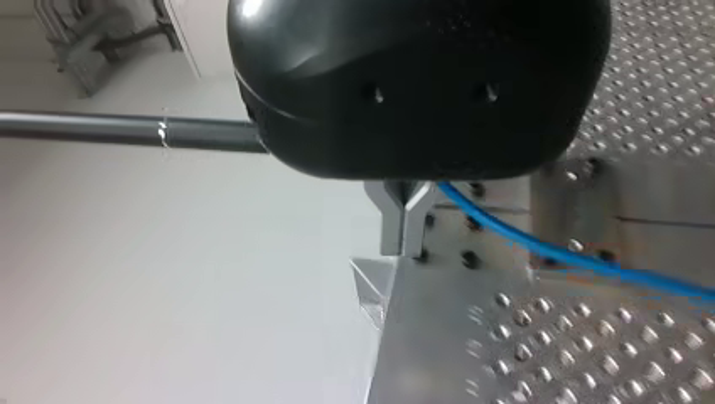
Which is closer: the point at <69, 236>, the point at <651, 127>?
The point at <651, 127>
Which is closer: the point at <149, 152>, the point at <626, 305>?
The point at <626, 305>
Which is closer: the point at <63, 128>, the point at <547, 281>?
The point at <547, 281>
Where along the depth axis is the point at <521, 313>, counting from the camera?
10.8 inches
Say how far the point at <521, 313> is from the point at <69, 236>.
55.8 inches
